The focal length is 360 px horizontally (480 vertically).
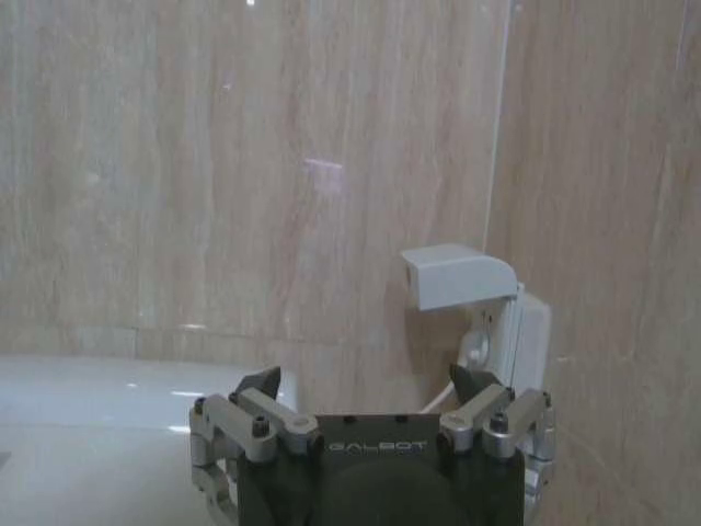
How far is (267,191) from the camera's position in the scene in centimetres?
44.5

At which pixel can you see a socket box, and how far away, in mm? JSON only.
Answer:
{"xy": [464, 283], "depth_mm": 364}

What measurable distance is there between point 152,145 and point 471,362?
431 millimetres

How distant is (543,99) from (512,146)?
0.061 metres

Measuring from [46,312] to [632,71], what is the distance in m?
0.674

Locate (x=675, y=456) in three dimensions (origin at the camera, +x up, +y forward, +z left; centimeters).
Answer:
(-11.0, 28.2, -25.7)

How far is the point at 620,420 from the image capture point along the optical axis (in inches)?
12.87

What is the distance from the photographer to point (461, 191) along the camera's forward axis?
1.567ft

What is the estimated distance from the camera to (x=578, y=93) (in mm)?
388

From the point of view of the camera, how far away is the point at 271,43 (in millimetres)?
442

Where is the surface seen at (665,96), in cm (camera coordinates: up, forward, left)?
(11.3, 29.9, -26.5)

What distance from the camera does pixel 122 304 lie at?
1.438 ft

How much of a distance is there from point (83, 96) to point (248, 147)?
0.194 meters

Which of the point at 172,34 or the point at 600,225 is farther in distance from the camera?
the point at 172,34

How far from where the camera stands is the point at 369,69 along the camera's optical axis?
1.505 feet

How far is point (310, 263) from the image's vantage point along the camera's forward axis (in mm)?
453

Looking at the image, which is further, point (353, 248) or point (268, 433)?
point (353, 248)

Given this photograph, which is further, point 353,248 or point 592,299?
point 353,248
